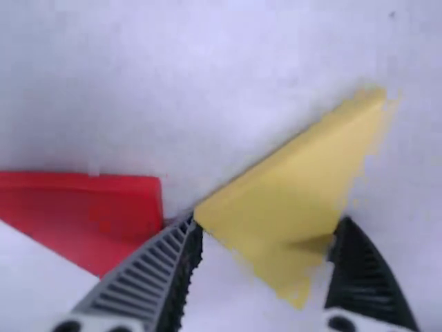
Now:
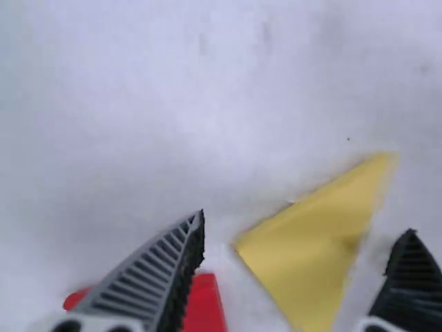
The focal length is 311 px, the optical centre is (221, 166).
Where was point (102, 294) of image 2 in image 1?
on the gripper
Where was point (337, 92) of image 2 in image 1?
out of view
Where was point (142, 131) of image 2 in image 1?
out of view
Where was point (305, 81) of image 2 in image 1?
out of view
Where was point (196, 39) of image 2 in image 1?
out of view
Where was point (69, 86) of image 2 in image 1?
out of view
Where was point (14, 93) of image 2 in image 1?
out of view
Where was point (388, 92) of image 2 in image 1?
out of view
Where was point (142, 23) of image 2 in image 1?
out of view
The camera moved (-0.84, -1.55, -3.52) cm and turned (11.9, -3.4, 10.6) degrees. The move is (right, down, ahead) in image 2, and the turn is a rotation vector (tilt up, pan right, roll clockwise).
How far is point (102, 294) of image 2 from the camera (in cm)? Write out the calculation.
Match in image 1: it moves with the camera, so can't triangulate
Depth ≈ 8.3 cm
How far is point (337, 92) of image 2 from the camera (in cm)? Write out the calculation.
Match in image 1: out of view, so can't triangulate
Depth ≈ 11.0 cm
